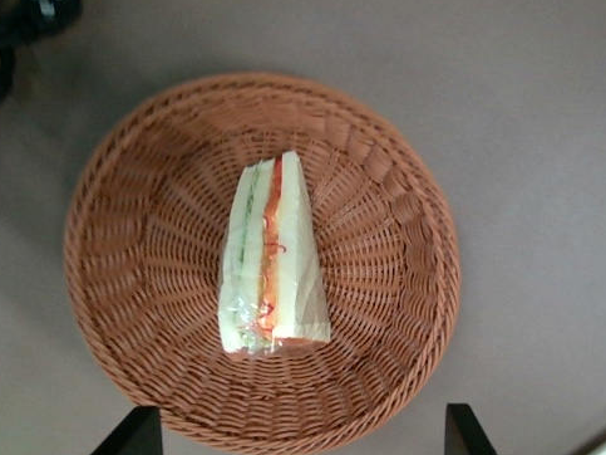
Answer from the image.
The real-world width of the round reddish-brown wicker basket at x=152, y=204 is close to 29 cm.
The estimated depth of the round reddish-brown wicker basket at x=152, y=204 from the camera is 39 cm.
